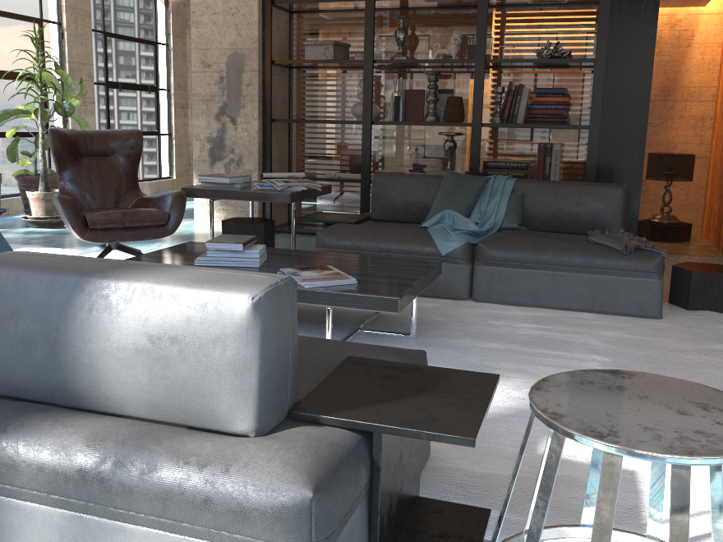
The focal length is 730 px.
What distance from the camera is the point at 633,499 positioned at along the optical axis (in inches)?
80.7

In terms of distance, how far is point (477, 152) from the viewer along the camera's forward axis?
606cm

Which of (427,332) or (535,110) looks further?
(535,110)

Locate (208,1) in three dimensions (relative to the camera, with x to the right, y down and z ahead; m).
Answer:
(-1.36, -2.40, 6.43)

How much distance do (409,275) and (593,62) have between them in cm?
323

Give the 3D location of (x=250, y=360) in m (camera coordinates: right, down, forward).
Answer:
(-0.23, 0.18, 1.48)

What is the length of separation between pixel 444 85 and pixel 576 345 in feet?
12.4

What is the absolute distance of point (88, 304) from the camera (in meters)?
1.57

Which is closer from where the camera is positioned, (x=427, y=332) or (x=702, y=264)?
(x=427, y=332)

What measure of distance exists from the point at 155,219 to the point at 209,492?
3546 mm

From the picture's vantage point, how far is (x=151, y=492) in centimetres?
140

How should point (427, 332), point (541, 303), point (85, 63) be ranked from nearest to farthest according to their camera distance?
point (427, 332) < point (541, 303) < point (85, 63)

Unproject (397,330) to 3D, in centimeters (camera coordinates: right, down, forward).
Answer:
(18, 30, 362)

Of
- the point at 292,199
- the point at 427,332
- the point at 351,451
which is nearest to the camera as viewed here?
the point at 351,451

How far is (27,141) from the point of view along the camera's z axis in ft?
25.8

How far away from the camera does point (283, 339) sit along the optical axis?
5.06 feet

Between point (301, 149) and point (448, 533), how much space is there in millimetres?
5708

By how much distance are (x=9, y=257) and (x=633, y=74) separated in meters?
5.09

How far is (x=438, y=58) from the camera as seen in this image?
662 cm

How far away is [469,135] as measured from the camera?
21.9ft

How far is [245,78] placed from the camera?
646 centimetres

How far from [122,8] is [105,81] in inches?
40.2

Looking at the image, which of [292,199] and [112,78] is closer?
[292,199]
